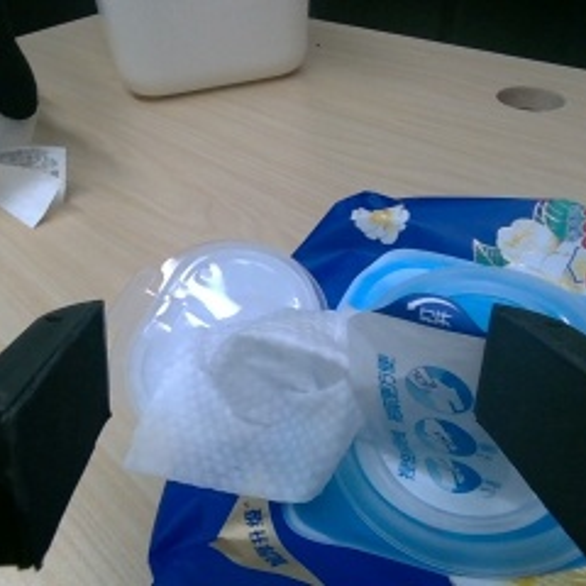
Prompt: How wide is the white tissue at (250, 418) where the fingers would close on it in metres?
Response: 0.061 meters

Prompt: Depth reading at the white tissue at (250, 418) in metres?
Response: 0.150 meters

